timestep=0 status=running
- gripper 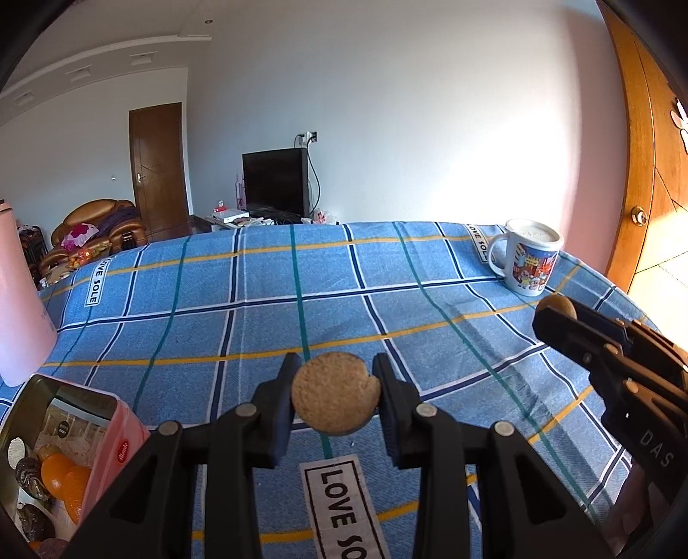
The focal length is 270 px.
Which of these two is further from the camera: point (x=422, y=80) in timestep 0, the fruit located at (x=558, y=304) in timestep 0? Point (x=422, y=80) in timestep 0.
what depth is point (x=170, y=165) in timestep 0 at 316.2cm.
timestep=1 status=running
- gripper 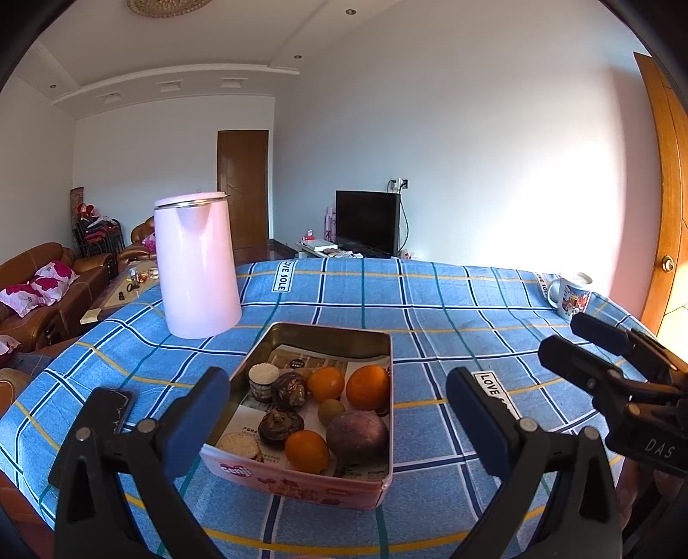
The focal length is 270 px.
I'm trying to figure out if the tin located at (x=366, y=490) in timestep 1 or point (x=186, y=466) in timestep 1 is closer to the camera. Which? Point (x=186, y=466) in timestep 1.
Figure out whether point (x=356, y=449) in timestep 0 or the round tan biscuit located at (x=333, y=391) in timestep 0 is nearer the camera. The round tan biscuit located at (x=333, y=391) in timestep 0.
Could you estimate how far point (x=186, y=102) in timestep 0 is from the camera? 278.0cm.
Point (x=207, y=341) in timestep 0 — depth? 23.9cm.
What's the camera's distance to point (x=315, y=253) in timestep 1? 224.0cm.
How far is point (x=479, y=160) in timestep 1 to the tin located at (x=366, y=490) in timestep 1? 160.5cm.
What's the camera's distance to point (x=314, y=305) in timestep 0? 29.5cm.
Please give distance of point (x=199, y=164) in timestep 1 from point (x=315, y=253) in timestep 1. 282.1cm.
